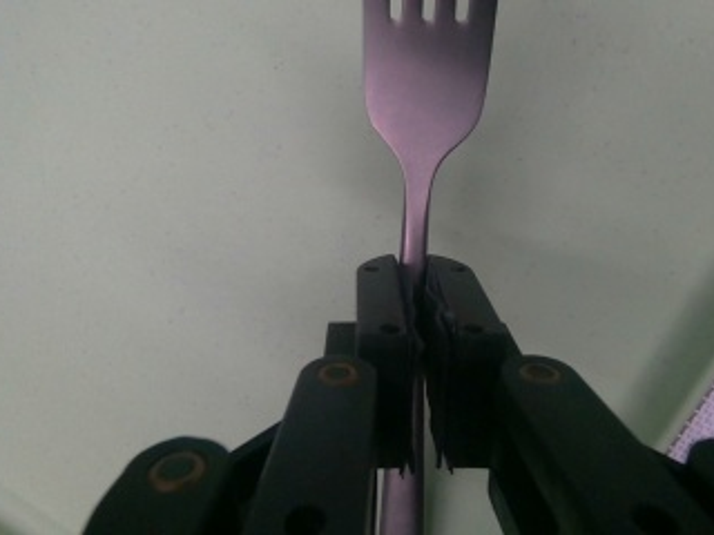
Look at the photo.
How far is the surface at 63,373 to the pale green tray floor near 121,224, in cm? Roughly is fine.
6 centimeters
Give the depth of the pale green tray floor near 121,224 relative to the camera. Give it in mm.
151 millimeters
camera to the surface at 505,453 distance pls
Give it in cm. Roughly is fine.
7 centimeters
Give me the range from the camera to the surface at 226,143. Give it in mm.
140 millimeters
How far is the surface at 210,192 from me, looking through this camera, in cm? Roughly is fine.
14 centimeters
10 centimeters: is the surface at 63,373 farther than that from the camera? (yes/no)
Yes
